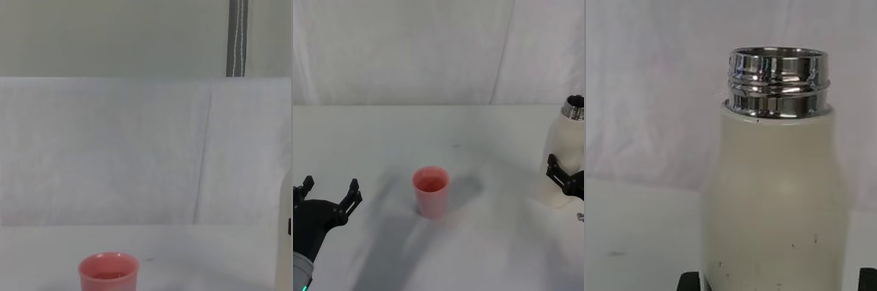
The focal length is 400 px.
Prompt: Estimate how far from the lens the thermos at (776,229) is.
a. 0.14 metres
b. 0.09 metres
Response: a. 0.14 metres

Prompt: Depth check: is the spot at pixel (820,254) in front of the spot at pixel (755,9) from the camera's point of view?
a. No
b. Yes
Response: b. Yes

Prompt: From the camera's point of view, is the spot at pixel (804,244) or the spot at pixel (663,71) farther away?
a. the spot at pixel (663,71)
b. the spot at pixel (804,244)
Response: a. the spot at pixel (663,71)

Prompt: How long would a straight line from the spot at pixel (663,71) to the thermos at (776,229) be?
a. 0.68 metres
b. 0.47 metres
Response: b. 0.47 metres

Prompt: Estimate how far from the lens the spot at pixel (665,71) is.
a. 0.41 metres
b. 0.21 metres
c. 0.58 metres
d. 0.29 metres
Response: c. 0.58 metres

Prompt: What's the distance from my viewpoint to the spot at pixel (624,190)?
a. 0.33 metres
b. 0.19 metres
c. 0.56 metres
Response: c. 0.56 metres

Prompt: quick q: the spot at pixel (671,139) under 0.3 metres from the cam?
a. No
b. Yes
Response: a. No

